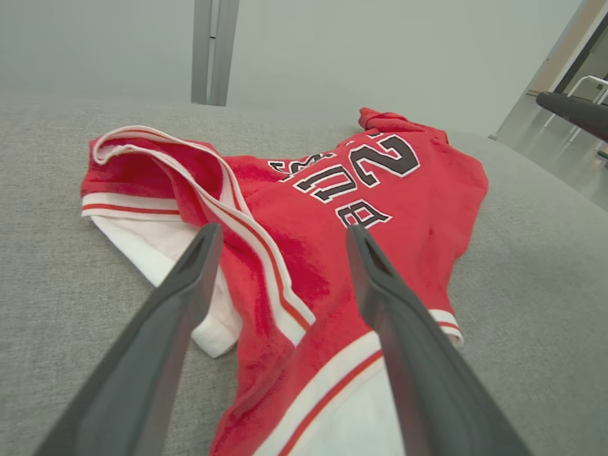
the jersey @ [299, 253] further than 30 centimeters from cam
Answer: No
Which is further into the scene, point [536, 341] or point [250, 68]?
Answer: Point [250, 68]
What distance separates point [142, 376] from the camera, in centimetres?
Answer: Roughly 5.8 centimeters
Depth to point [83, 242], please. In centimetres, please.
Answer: Roughly 17.3 centimeters
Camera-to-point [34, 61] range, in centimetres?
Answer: Roughly 49.1 centimeters
